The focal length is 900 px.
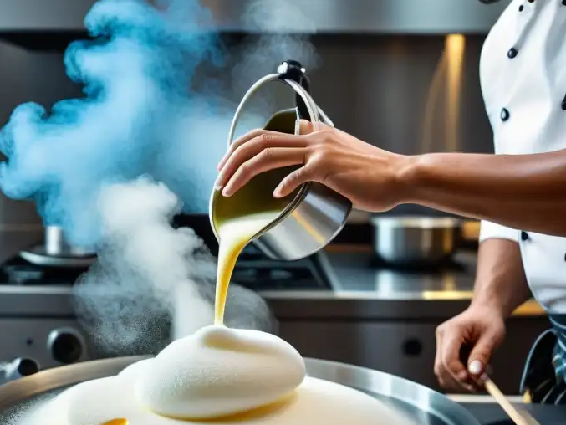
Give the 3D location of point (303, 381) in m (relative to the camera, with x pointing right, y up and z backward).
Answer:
(0.03, -0.25, -1.35)

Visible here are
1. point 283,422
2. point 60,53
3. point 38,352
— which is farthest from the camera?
point 60,53

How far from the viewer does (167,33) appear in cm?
306

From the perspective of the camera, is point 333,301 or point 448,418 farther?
point 333,301

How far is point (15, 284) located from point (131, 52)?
0.91 metres

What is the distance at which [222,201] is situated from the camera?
1430 millimetres

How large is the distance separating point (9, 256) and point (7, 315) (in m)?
0.49

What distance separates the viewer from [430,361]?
2.67 m

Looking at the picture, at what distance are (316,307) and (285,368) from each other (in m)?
1.37

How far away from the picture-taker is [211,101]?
3419mm

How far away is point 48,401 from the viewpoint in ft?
4.40

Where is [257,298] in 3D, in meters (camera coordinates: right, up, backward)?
(-0.08, -0.25, -2.64)

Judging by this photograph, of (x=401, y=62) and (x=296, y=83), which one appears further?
(x=401, y=62)

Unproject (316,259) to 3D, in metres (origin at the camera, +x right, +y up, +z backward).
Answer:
(0.12, -0.17, -3.24)

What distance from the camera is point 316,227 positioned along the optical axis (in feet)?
4.66

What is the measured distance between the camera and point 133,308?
2578 mm

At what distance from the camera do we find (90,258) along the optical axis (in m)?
2.88

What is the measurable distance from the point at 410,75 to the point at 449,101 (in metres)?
0.18

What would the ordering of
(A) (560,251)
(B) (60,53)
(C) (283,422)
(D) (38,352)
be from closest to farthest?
(C) (283,422), (A) (560,251), (D) (38,352), (B) (60,53)

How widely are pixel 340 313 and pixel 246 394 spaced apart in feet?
4.74

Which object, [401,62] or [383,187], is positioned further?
[401,62]

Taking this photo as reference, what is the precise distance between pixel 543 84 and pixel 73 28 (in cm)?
174

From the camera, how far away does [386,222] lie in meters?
3.02
